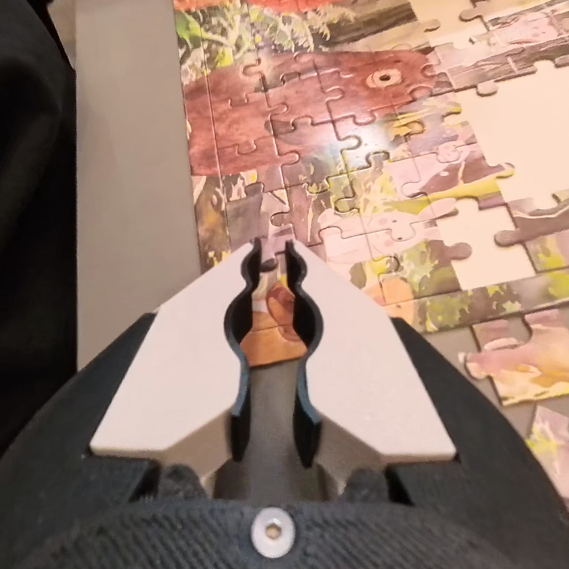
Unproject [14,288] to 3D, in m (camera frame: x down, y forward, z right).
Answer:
(0.002, 0.177, -0.132)

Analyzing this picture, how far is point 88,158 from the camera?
0.207m

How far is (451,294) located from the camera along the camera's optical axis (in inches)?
6.17

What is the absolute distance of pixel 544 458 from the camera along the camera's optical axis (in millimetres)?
133

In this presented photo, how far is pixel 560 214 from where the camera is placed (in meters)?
0.162

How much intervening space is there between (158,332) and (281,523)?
5.1 cm

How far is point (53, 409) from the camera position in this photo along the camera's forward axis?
7.0 cm

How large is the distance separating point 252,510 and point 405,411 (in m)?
0.034

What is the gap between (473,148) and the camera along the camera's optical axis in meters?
0.178

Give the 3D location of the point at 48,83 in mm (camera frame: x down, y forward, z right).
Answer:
(-111, 198, -130)

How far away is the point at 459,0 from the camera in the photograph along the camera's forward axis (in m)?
0.212

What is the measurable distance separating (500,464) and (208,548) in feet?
0.160

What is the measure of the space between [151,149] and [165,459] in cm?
18.4

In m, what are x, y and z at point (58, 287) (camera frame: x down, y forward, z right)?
(0.001, 0.189, -0.118)

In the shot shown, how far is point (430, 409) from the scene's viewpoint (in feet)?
0.237

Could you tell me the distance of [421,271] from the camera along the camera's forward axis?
0.162m
